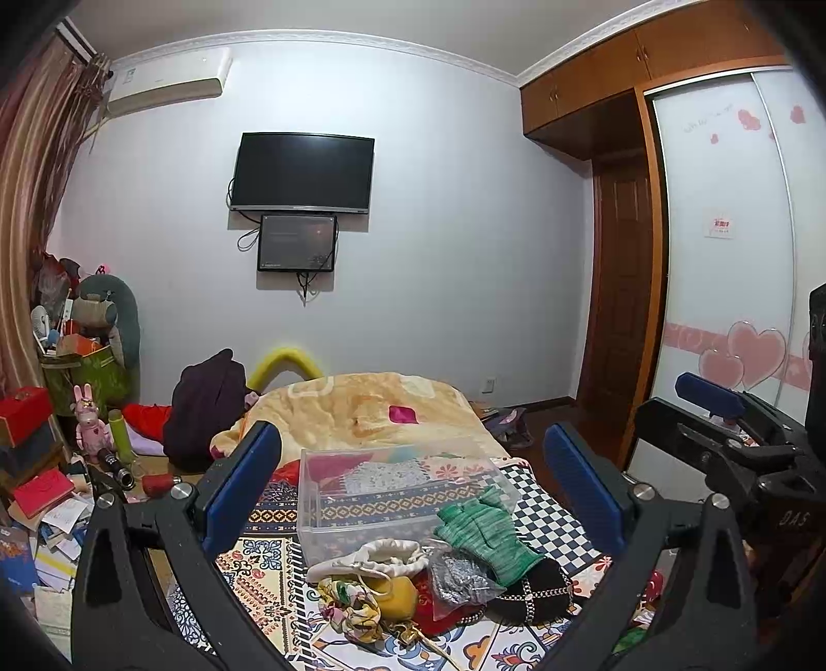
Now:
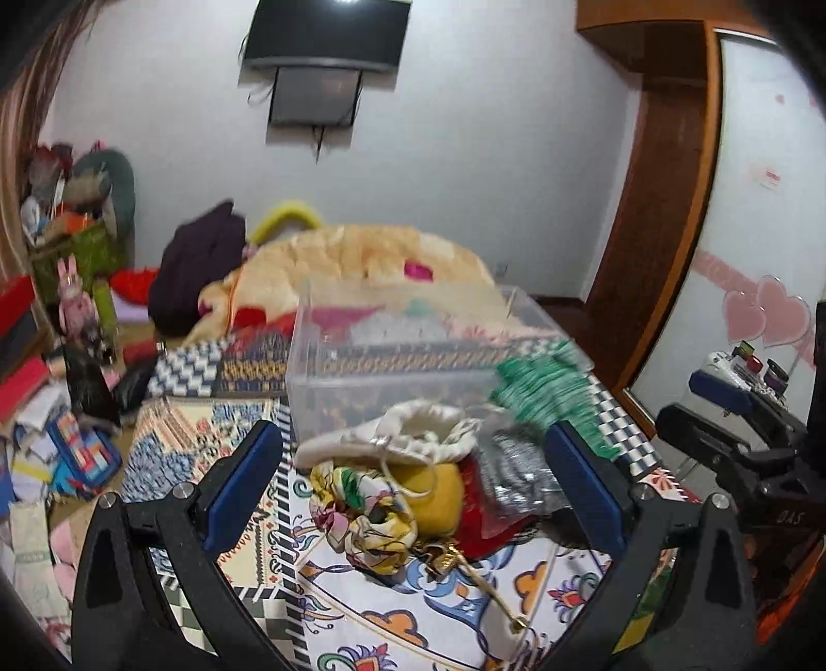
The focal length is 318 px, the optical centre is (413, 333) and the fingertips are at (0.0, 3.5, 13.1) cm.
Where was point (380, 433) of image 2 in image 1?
[356, 561]
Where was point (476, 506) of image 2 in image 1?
[429, 601]
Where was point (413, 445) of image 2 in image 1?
[378, 566]
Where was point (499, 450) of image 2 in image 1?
[445, 565]
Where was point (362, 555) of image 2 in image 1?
[352, 631]
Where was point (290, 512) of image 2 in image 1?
[305, 610]
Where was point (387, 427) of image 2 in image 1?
[360, 557]
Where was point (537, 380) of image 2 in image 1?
[467, 518]
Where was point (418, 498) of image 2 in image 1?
[382, 596]
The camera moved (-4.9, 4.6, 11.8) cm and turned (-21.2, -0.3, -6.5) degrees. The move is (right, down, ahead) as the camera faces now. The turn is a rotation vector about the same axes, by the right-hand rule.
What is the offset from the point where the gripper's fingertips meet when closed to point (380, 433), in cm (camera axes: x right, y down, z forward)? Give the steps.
Match in image 1: (356, 561)
Lens distortion: too large to triangulate
Depth ≈ 16.5 cm
Right of the camera ≈ -1.8 cm
Down from the camera ≈ 5.4 cm
Offset = (right, down, depth) - fingertips = (-1.8, 5.4, 16.5) - (0.0, 3.5, 13.1) = (-1.8, 1.9, 3.4) cm
Would the fingertips close on that exact spot? no
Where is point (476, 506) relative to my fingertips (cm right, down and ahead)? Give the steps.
Match in image 1: (429, 601)
Lens distortion: too large to triangulate
Depth ≈ 18.3 cm
Right of the camera ≈ 4.1 cm
Down from the camera ≈ 11.3 cm
Offset = (right, down, depth) - fingertips = (4.1, 11.3, 18.3) - (0.0, 3.5, 13.1) = (4.1, 7.8, 5.2) cm
Would the fingertips close on that exact spot? no
